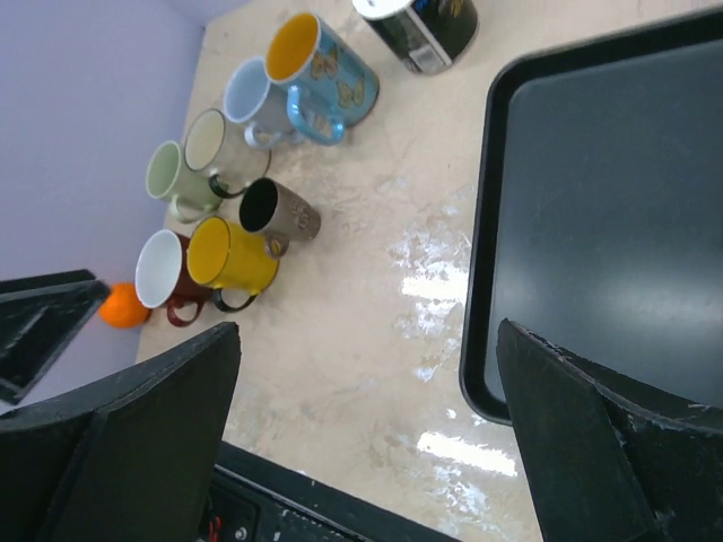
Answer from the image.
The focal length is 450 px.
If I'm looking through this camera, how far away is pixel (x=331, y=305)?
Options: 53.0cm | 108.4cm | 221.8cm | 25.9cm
53.0cm

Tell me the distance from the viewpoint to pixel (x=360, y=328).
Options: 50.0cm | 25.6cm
50.0cm

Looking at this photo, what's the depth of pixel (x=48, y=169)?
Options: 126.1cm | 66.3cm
66.3cm

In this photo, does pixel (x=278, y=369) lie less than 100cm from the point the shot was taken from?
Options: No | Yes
Yes

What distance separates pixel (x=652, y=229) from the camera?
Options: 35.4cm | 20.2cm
35.4cm

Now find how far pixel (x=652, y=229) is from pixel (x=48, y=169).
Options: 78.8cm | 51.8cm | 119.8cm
78.8cm

